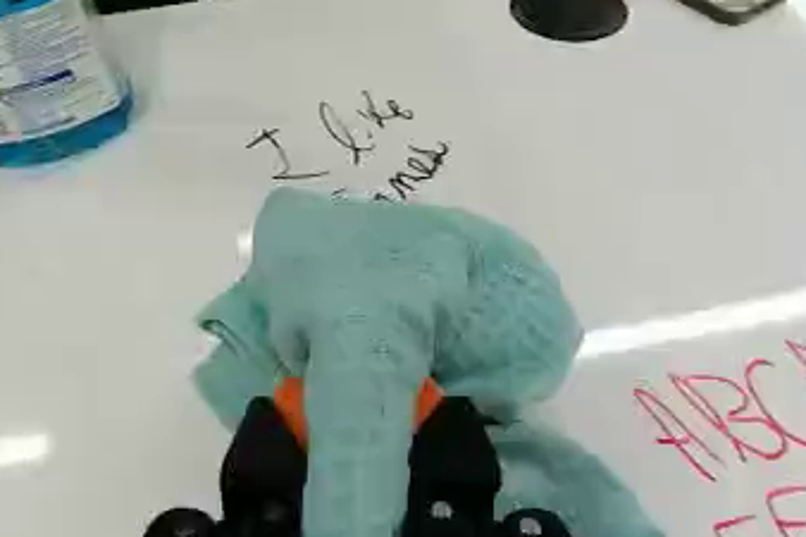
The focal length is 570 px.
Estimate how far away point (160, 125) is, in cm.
38.7
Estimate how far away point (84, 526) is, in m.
0.235
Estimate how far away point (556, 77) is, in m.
0.400
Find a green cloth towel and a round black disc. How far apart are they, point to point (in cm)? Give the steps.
Green cloth towel: at (361, 299), depth ≈ 14.7 cm
Round black disc: at (566, 10), depth ≈ 44.2 cm
Offset across the image ≈ 27.1 cm
Depth offset = 44.2 - 14.7 = 29.5 cm
Straight-line distance = sqrt(offset across the image^2 + depth offset^2) = sqrt(27.1^2 + 29.5^2) = 40.1 cm
